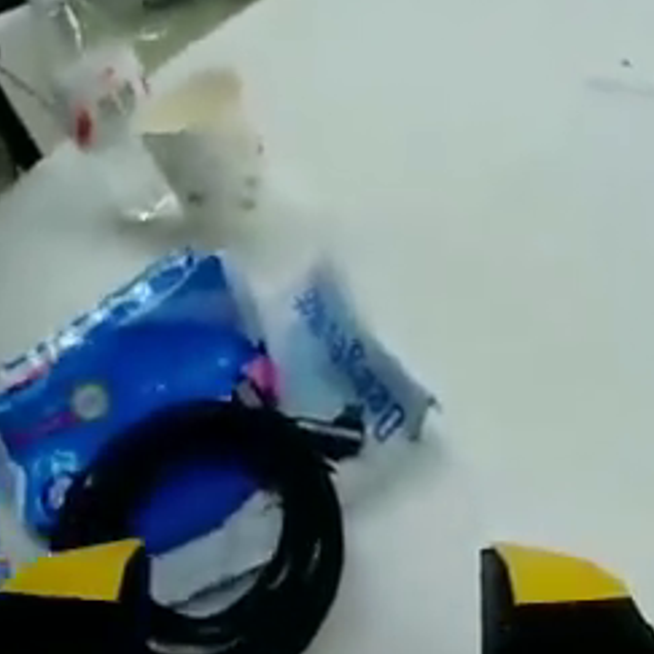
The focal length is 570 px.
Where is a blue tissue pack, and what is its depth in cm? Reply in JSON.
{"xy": [176, 337], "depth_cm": 24.2}
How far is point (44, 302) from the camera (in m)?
0.345
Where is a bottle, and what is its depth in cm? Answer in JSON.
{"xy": [98, 79], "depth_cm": 30.1}
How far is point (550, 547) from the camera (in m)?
0.163
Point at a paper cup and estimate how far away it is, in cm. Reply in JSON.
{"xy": [195, 127], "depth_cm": 26.9}
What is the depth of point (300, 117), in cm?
41.7
